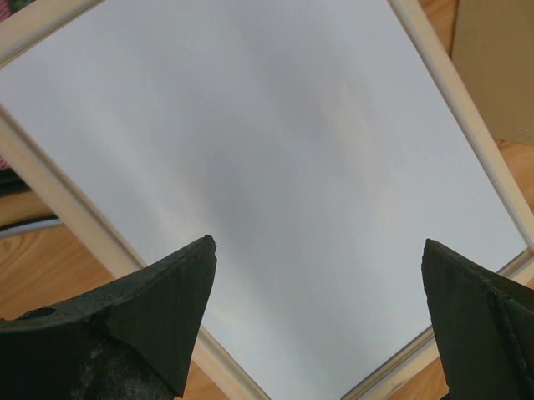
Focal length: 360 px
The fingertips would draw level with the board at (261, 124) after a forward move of 0.168 meters.
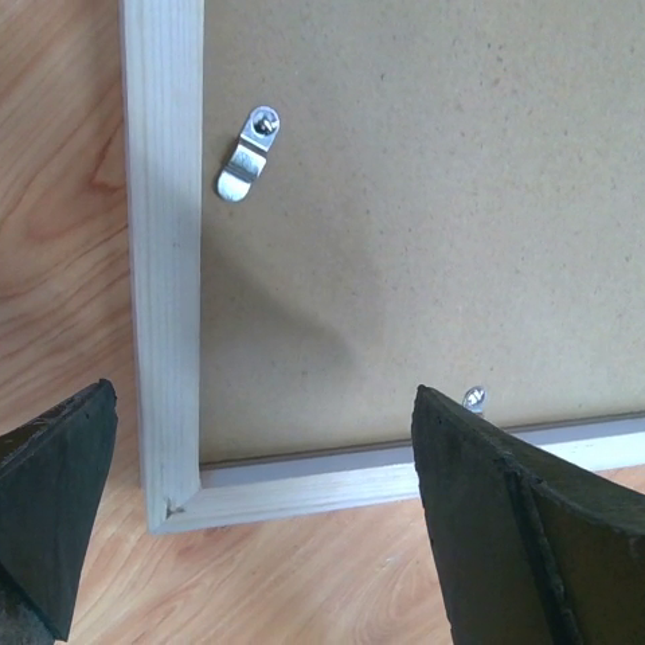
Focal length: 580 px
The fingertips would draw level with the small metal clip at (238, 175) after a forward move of 0.042 meters.
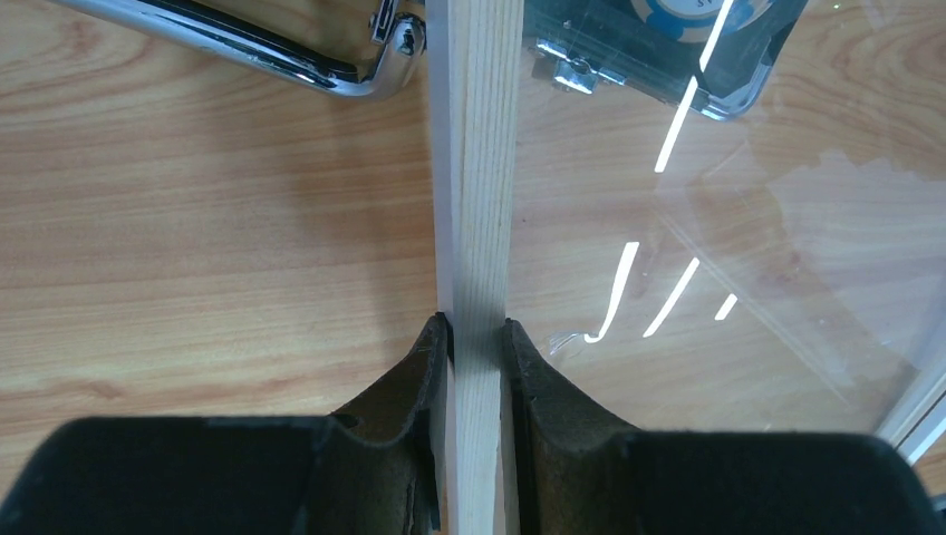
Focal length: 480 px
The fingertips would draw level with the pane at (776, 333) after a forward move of 0.060 meters.
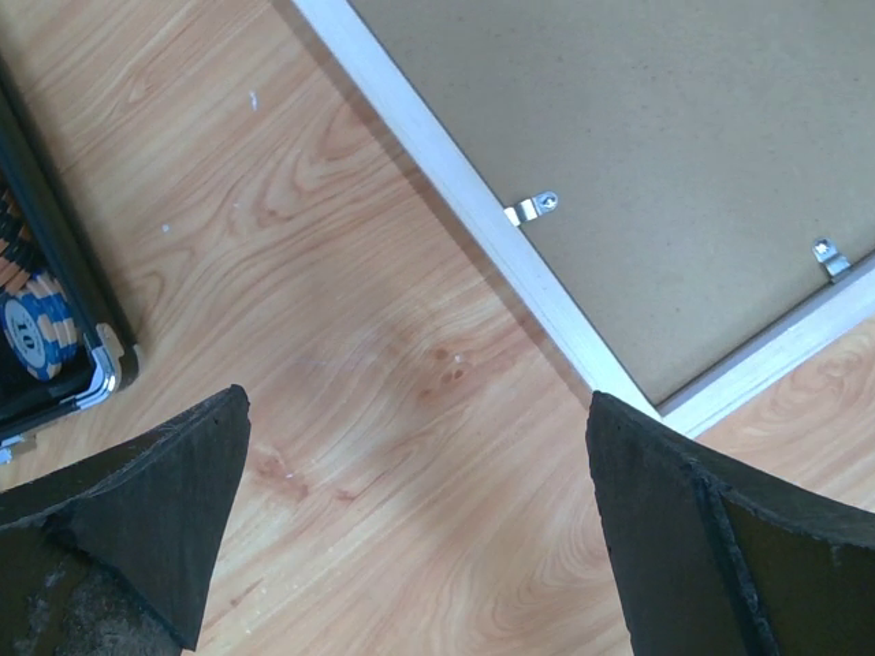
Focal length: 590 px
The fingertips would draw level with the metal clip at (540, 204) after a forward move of 0.111 meters.
